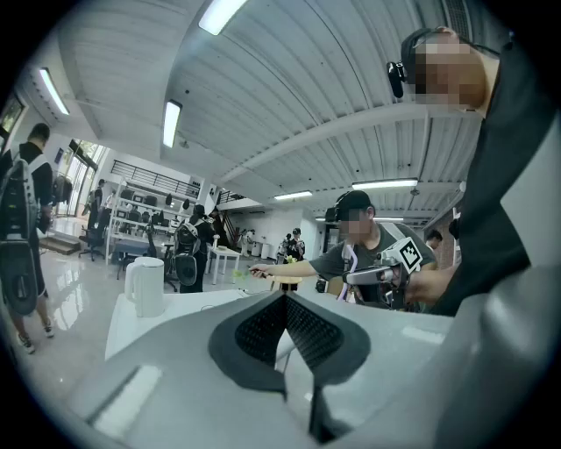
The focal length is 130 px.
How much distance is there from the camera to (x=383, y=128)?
1269 millimetres

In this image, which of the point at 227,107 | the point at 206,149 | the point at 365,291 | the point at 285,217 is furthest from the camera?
the point at 285,217

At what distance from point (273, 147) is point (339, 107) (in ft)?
4.099

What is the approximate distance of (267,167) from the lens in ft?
9.560

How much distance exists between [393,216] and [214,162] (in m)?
5.578

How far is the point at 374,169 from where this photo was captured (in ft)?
7.149

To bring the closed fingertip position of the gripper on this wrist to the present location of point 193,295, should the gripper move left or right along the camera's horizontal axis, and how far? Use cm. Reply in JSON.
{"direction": "left", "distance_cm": 55.2}

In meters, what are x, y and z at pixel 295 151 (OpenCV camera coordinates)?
(0.260, -1.352, 2.227)

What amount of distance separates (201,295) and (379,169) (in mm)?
3197

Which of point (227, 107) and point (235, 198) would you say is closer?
point (227, 107)

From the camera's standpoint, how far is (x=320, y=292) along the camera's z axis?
3.246 m

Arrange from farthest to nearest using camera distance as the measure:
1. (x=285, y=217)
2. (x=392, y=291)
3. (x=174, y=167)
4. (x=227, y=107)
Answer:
(x=285, y=217) > (x=174, y=167) > (x=227, y=107) > (x=392, y=291)

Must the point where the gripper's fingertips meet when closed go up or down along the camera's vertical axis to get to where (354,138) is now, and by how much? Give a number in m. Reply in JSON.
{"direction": "up", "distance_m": 1.344}

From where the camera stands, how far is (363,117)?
1.154 meters

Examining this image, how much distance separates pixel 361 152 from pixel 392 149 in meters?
0.502

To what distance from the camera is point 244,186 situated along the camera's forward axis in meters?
4.177

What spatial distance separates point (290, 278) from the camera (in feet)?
5.739

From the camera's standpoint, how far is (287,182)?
3.554 metres

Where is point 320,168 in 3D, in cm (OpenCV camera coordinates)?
(81.9, -119.5, 261.6)

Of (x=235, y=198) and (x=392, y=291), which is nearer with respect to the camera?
(x=392, y=291)

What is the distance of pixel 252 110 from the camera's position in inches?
57.04

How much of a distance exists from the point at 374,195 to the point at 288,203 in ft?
9.167

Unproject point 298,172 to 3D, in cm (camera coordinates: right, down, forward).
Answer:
(39.0, -122.5, 292.5)

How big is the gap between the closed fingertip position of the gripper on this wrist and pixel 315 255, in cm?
493.4

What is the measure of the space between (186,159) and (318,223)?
4.708 metres

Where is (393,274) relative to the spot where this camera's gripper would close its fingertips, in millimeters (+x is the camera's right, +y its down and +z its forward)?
(242, 56, 126)
